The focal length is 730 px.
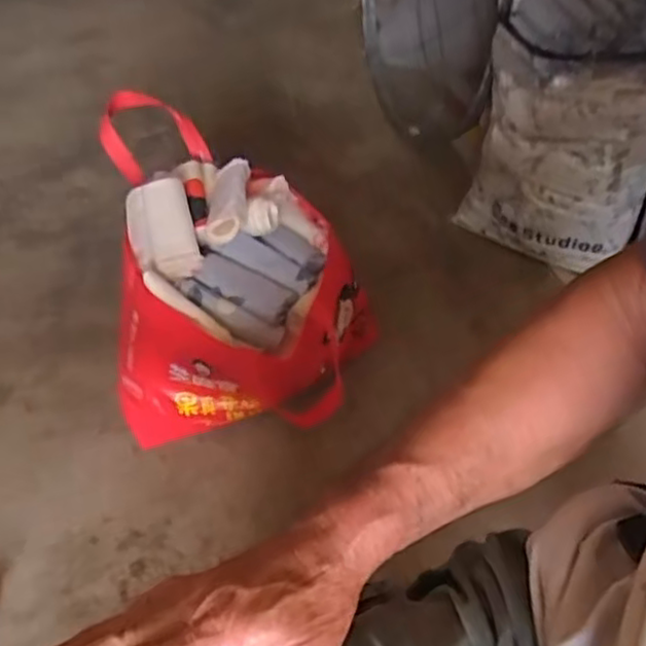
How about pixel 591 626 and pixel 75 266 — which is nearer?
pixel 591 626

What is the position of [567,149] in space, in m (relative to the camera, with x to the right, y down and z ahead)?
(0.333, -0.237, 0.983)

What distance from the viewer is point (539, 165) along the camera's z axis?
3.344 feet

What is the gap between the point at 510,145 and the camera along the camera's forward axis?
3.354 ft

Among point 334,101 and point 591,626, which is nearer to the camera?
point 591,626

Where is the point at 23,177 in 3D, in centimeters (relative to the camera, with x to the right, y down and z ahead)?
(-58.0, -28.2, 139.6)

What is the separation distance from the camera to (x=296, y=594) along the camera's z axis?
1.236 feet

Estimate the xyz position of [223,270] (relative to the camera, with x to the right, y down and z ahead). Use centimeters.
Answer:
(-12.0, -6.4, 87.5)

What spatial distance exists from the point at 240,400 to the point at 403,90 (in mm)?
819

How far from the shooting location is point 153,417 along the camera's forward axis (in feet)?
3.156

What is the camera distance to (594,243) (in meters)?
1.083

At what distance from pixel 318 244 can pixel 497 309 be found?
0.370 meters

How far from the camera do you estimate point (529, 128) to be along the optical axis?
994 mm

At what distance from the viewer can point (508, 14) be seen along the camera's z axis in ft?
3.245

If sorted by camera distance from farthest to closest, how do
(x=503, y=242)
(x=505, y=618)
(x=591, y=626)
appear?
(x=503, y=242) > (x=505, y=618) > (x=591, y=626)

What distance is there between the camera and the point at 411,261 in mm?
1151

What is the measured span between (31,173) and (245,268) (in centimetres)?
74.1

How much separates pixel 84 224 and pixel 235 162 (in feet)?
1.667

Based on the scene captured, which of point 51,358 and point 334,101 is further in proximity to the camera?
point 334,101

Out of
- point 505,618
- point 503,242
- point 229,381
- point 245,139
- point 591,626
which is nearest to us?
point 591,626

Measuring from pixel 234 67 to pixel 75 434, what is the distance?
992 millimetres

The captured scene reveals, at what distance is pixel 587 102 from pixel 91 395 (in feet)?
2.577

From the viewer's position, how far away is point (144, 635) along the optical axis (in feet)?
1.258
